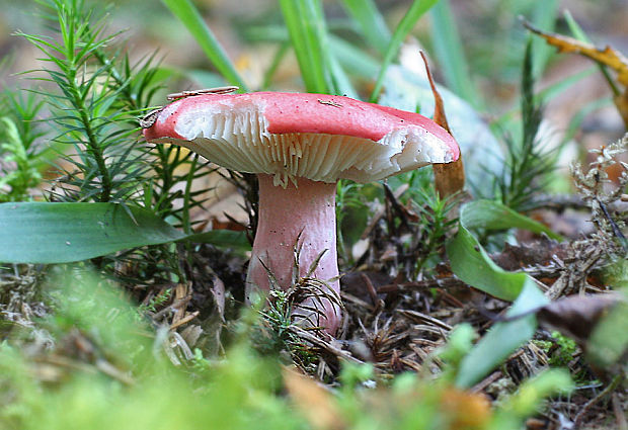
wondering how long the fallen leaf at (448, 170) is
Options: 39 millimetres | 20 millimetres

39 millimetres

Tell me how long the russula mushroom at (299, 165) is, end to end.
Options: 64 millimetres | 30 millimetres | 140 millimetres | 303 millimetres

64 millimetres

Along the viewing direction, how far away is the broad green leaf at (493, 285)?
Options: 304 millimetres | 155 millimetres

155 millimetres

the mushroom stem at (289, 229), width
Use millimeters.

19 millimetres

Depth comparison between the mushroom stem at (289, 229) and the fallen leaf at (448, 170): which is farther?
Options: the mushroom stem | the fallen leaf

the fallen leaf

the fallen leaf at (448, 170), width
Use millimeters.

8 millimetres

Depth of the green plant stem at (91, 139) from the viewer?
Options: 168 millimetres | 369 millimetres

168 millimetres

